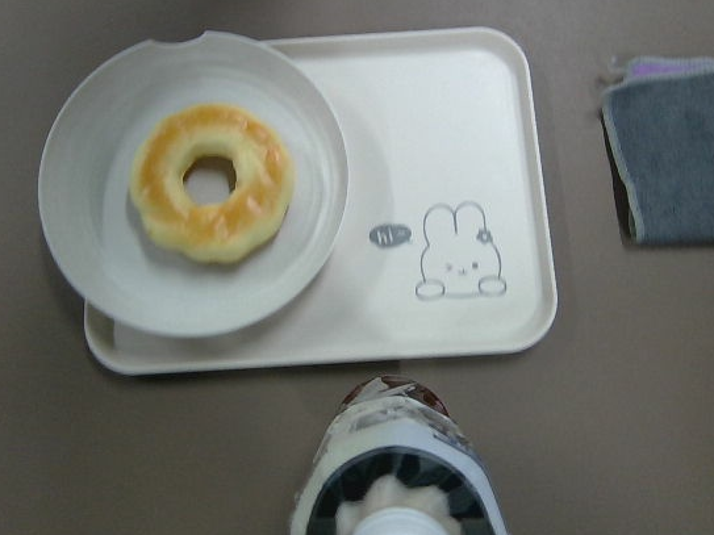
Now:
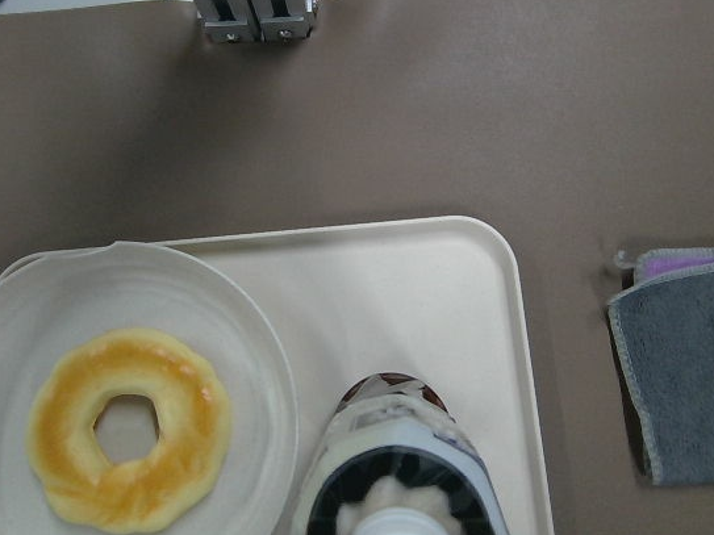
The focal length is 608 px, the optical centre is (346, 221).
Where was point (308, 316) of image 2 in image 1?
[355, 109]
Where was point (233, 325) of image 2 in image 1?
[295, 108]
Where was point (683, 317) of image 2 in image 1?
[663, 111]
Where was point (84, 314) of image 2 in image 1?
[173, 100]
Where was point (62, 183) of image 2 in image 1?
[153, 4]
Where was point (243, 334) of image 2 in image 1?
[304, 115]
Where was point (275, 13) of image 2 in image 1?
out of view
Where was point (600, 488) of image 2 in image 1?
[593, 245]
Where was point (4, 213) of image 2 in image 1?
[104, 27]
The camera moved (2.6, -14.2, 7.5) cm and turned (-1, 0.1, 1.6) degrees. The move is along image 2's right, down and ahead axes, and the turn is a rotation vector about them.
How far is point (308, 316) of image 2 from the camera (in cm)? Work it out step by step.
In image 1: (355, 109)
Lens distortion: small
With the camera's turn undone = (355, 109) rotated by (1, -0.1, -1.6) degrees = (351, 98)
Disparity in y = 98 - 316 = -218 px
Pixels from centre = 98 - 221 = -123 px
Depth = (focal length * move down - pixels from centre * move ahead) / disparity = (608 * (-14.2) - (-123) * 7.5) / (-218) = (-8633.6 - (-922.5)) / (-218) = -7711.1 / (-218) = 35.4 cm
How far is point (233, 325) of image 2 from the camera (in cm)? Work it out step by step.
In image 1: (295, 108)
Lens distortion: small
With the camera's turn undone = (295, 108) rotated by (1, -0.1, -1.6) degrees = (290, 98)
Disparity in y = 98 - 325 = -227 px
Pixels from centre = 98 - 221 = -123 px
Depth = (focal length * move down - pixels from centre * move ahead) / disparity = (608 * (-14.2) - (-123) * 7.5) / (-227) = (-8633.6 - (-922.5)) / (-227) = -7711.1 / (-227) = 34.0 cm
